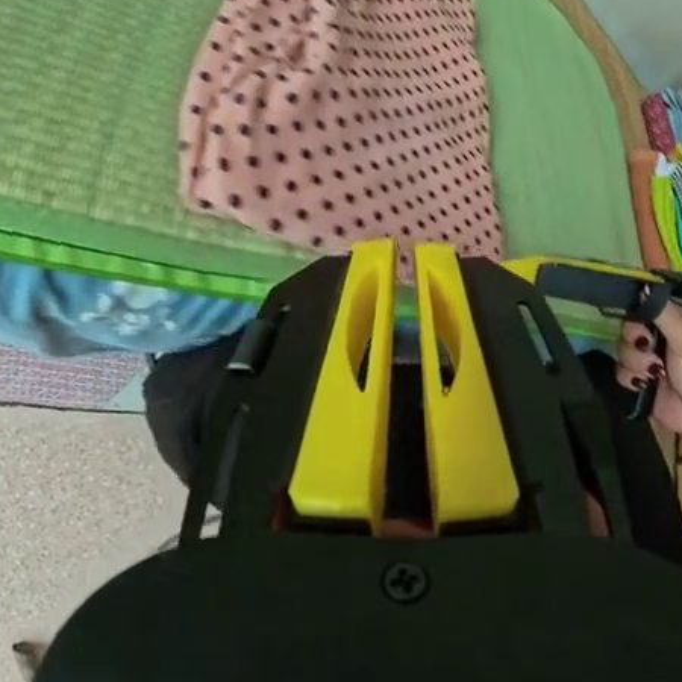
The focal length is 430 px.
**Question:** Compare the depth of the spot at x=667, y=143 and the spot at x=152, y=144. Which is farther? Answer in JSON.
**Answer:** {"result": "spot at x=667, y=143"}

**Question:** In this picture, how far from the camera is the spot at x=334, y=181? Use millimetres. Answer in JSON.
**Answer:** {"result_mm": 252}

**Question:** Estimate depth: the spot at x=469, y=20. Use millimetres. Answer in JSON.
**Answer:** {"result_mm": 372}

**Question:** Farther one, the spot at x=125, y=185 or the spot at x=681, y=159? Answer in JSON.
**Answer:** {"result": "spot at x=681, y=159"}

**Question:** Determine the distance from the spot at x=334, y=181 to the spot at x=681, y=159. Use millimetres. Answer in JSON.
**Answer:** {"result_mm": 888}

